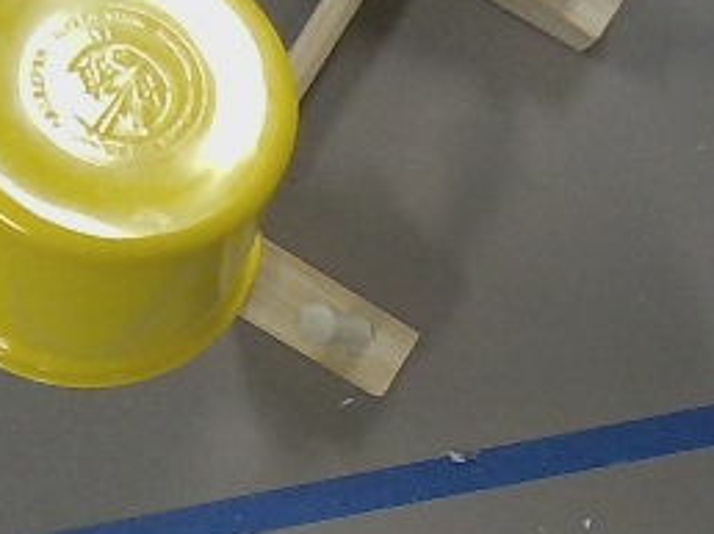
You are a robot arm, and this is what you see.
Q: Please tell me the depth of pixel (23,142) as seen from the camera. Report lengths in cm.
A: 22.5 cm
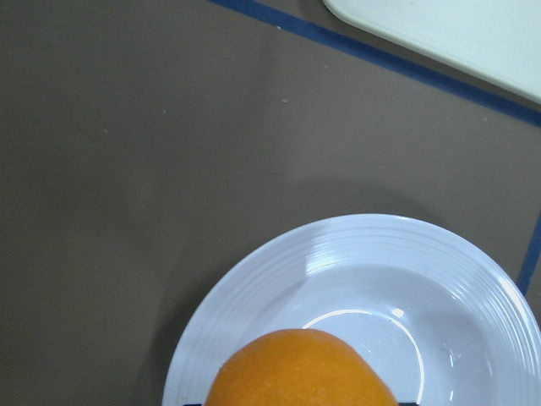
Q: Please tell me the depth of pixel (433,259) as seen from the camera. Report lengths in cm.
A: 22.5 cm
